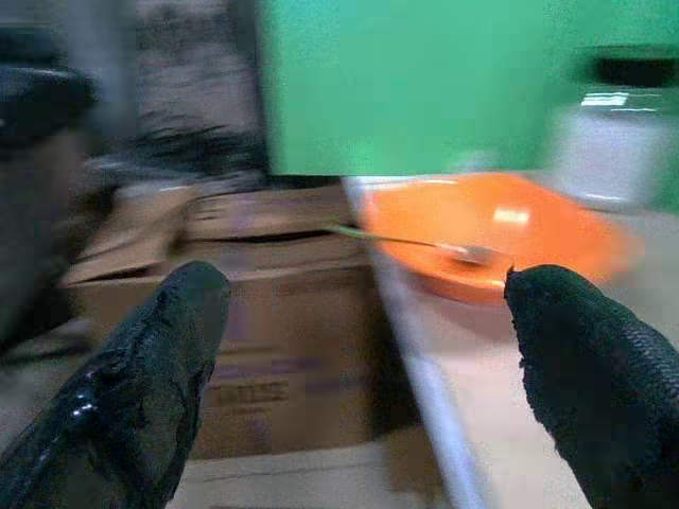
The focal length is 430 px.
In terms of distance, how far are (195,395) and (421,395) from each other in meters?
0.217

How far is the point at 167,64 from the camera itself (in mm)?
1071

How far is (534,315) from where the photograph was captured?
89mm

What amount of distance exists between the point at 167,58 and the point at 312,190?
1.833 ft

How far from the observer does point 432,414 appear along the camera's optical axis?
10.11 inches

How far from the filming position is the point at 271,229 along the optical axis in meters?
0.830

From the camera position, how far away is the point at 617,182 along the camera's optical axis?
44.9 cm

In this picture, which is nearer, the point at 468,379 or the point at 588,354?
the point at 588,354

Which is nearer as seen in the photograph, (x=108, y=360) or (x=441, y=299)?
(x=108, y=360)

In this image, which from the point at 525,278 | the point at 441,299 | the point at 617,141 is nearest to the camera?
the point at 525,278

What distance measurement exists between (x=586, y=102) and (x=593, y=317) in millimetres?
447

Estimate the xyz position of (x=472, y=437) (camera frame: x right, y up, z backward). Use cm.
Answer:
(7.6, -10.7, -24.1)

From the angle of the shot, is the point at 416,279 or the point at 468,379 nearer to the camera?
the point at 468,379

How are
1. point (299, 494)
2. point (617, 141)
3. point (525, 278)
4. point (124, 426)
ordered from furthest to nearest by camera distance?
1. point (299, 494)
2. point (617, 141)
3. point (525, 278)
4. point (124, 426)

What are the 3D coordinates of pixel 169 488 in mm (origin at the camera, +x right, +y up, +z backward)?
(-28, -40, -71)

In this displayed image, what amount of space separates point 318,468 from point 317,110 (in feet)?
2.283

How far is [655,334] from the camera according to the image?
67 millimetres

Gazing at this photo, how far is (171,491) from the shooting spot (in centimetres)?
7.2

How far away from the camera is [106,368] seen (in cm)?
6.1

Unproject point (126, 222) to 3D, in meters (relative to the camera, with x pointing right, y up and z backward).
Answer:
(-0.409, 0.054, -0.814)

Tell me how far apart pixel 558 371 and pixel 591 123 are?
0.444 m

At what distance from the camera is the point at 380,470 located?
847mm
